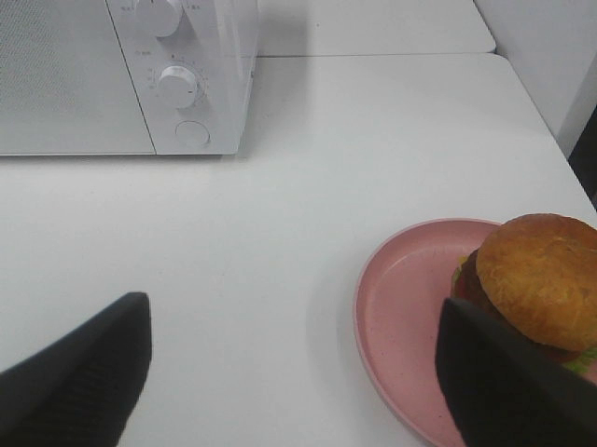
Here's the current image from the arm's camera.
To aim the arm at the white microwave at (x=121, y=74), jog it 17 centimeters left and 4 centimeters up.
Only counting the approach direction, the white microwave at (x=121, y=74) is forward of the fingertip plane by 37 centimeters.
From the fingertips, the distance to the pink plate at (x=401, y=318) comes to 26 centimeters.
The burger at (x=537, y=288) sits 21 centimeters from the gripper's fingertips.
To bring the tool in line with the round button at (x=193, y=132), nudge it left.
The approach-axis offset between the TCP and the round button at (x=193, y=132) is 40 centimeters.
